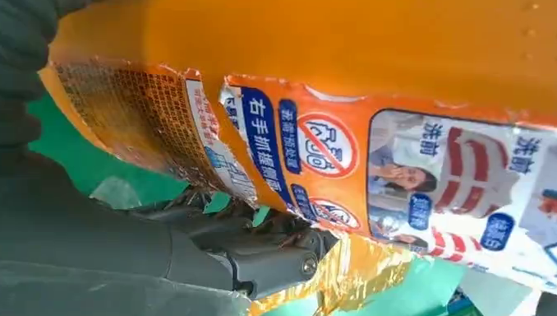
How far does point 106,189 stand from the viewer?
0.253m

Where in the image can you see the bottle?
[396,54]

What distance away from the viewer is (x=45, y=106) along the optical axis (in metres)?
0.208

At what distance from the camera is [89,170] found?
0.797ft

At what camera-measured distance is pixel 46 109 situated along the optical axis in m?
0.209
